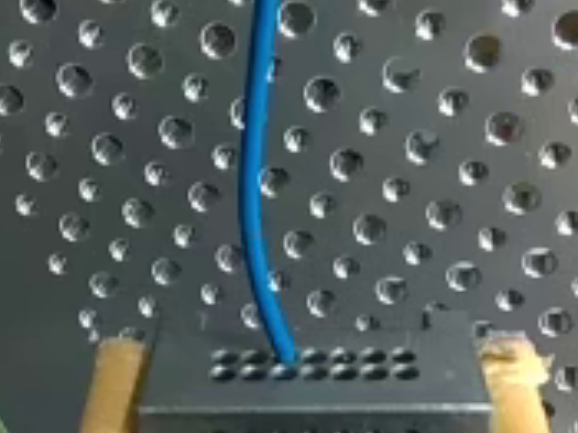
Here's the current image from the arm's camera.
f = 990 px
[request] Is the separation between the spot at (424, 143) and the camera under 15 inches? Reply YES or NO.
[reply] YES.
[request] Give me the range from the camera to the spot at (335, 120).
[reply] Approximately 9.6 inches.
[request] Work out how far the spot at (279, 107) is from the camera's viewpoint.
[reply] Approximately 9.6 inches.
[request] How far apart are the spot at (404, 213) and the spot at (467, 18) in real space, point to point?
[reply] Approximately 2.1 inches.
[request] From the camera, how far is the spot at (404, 213)?
[reply] Approximately 10.1 inches.
[request] Checking: how far is the spot at (180, 186) from my camera right now?
[reply] Approximately 10.3 inches.
[request] Depth of the spot at (467, 18) from the viewer?
[reply] Approximately 8.9 inches.
[request] How far from the camera would you say the spot at (397, 80) is?
[reply] Approximately 9.4 inches.
